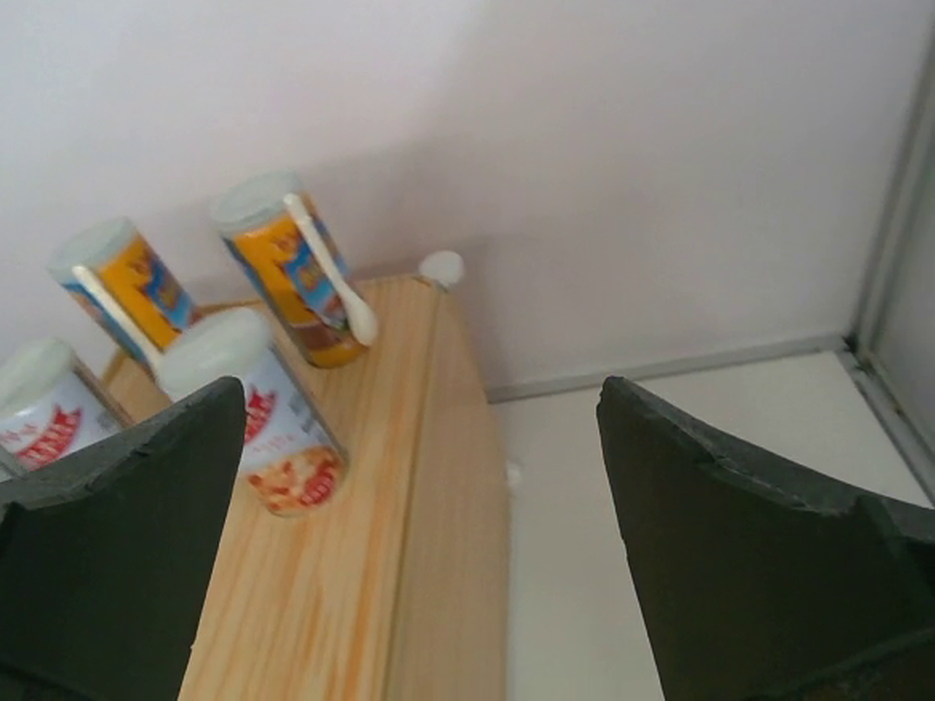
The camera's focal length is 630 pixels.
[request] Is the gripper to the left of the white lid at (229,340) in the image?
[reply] No
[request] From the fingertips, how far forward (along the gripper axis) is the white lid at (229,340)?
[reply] Around 12.1 centimetres
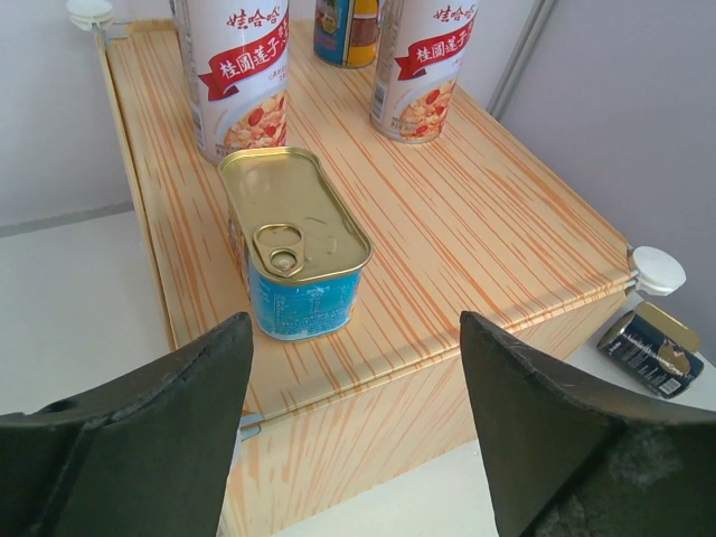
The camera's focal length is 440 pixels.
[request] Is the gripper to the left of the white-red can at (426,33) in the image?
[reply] Yes
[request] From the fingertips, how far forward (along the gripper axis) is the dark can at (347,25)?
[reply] Around 34.3 centimetres
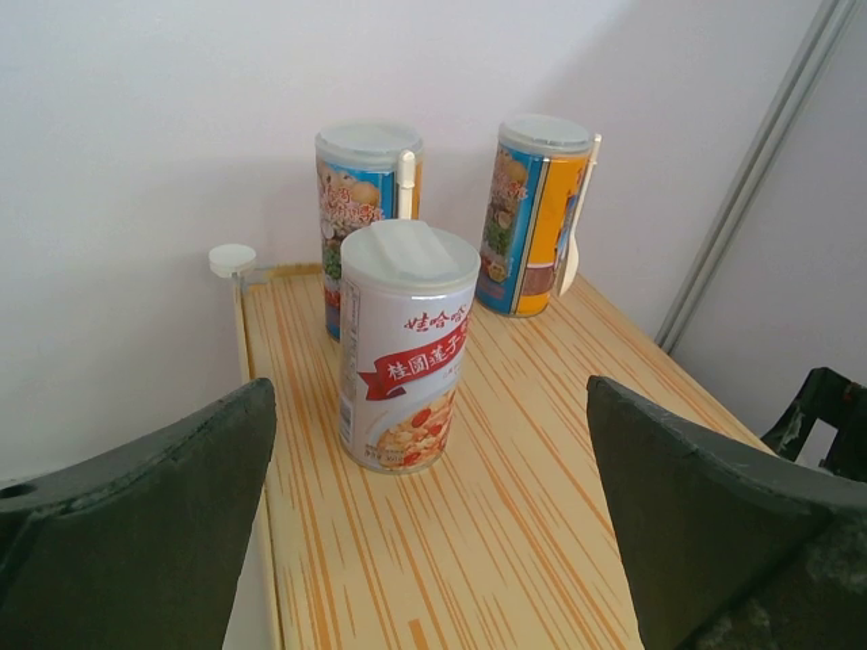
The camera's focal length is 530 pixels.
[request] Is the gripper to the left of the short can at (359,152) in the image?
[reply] No
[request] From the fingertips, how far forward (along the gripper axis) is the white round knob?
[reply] Around 22.4 centimetres
